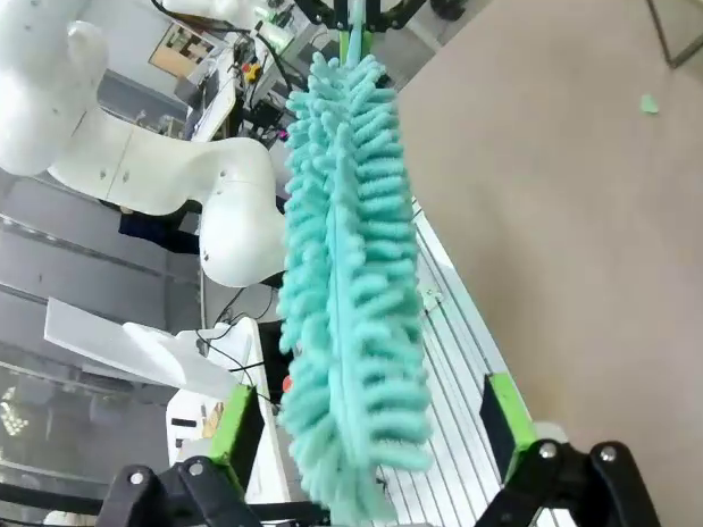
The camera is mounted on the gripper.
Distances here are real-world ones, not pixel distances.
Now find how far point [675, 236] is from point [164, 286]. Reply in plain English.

It comes to 402.6 centimeters.

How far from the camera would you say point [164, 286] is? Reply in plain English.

Somewhere near 371.4 centimeters.

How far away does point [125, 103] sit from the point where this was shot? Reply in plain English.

Around 461.3 centimeters.

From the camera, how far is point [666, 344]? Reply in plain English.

It's about 30.8 centimeters away.

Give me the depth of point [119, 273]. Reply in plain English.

Roughly 342.5 centimeters from the viewpoint.

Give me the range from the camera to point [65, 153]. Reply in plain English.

Point [65, 153] sits about 40.2 centimeters away.

